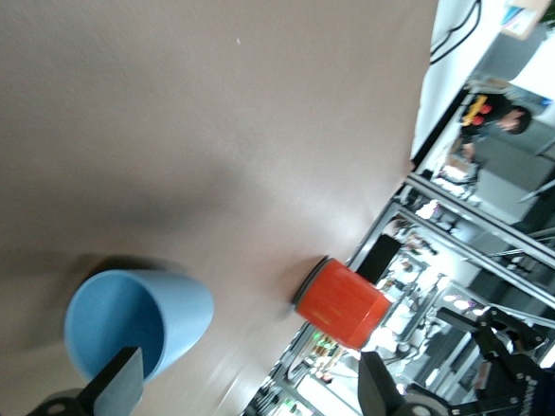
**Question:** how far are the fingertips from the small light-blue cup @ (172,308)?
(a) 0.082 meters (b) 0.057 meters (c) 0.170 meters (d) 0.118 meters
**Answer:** (d) 0.118 meters

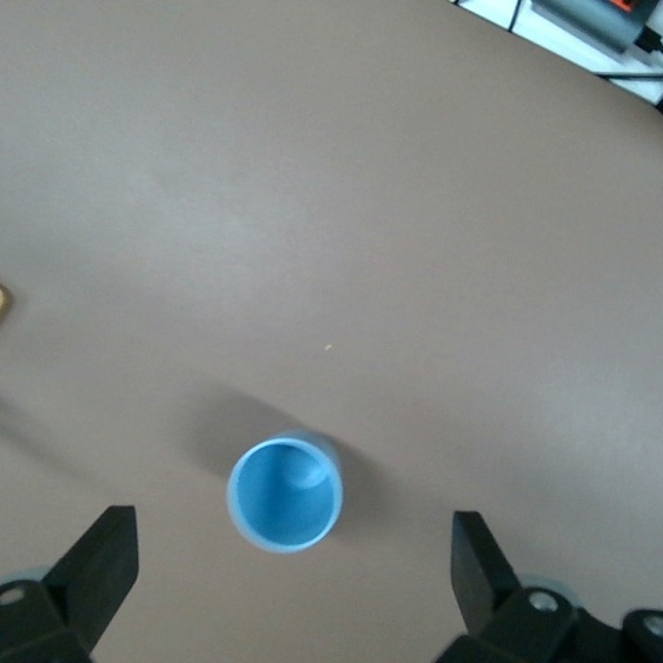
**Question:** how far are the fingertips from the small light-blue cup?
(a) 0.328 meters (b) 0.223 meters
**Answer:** (a) 0.328 meters

